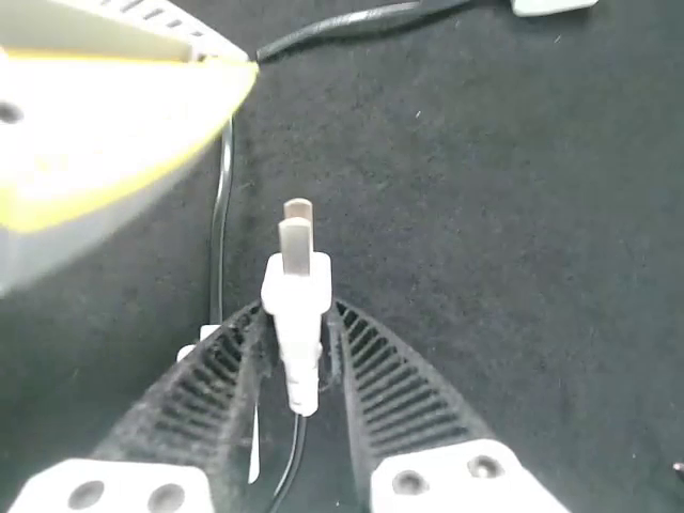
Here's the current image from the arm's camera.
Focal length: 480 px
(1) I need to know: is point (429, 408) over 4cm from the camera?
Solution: yes
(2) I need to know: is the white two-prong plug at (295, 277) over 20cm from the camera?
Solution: no
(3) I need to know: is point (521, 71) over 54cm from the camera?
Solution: no
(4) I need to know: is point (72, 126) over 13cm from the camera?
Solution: no
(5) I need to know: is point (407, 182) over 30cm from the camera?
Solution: no
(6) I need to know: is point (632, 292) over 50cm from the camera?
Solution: no
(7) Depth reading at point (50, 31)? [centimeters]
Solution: 9.1
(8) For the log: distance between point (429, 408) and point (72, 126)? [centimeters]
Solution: 7.6
